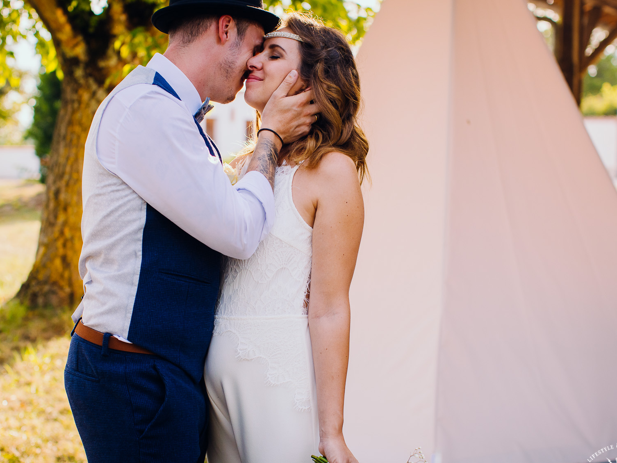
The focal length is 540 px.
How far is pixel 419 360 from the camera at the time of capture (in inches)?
108

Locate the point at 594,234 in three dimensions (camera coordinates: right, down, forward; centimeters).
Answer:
(158, 2, 306)

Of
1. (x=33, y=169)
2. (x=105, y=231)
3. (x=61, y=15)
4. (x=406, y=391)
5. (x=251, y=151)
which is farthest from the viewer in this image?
(x=33, y=169)

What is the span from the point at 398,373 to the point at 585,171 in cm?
155

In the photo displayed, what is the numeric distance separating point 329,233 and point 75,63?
457 cm

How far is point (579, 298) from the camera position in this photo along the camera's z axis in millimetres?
2976

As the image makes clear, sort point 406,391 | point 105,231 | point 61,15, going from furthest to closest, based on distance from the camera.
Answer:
point 61,15
point 406,391
point 105,231

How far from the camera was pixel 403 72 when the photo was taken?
2980 mm

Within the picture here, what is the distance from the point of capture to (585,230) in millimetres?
3034

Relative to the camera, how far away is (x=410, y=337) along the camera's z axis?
2780 millimetres

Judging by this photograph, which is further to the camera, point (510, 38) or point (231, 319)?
point (510, 38)

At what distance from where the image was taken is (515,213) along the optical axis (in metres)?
2.90

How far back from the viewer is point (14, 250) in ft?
31.7

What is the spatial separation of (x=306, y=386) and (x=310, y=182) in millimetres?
588

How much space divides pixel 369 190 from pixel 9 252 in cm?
878

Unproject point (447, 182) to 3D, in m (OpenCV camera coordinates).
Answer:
(0.71, -0.25, 2.77)

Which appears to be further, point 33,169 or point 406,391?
point 33,169

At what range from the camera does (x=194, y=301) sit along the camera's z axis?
4.68 ft

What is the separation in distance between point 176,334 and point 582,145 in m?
2.64

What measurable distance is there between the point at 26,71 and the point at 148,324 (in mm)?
24054

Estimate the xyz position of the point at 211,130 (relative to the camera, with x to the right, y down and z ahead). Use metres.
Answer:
(-3.83, -3.98, 21.21)

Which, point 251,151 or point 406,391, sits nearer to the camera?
point 251,151

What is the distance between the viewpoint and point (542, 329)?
9.47ft
